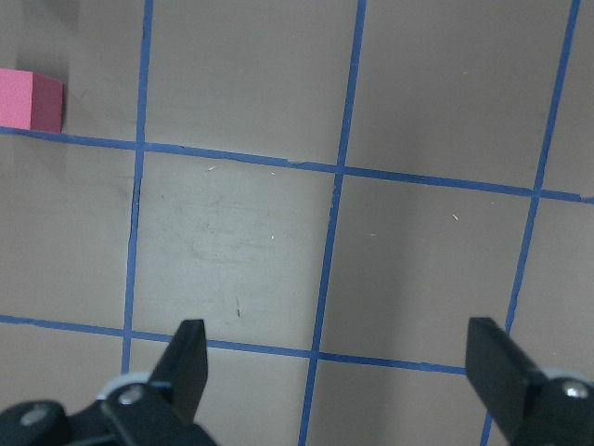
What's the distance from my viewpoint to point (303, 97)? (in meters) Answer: 0.503 m
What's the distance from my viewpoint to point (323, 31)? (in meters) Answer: 0.496 m
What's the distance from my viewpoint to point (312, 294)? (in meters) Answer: 0.528 m
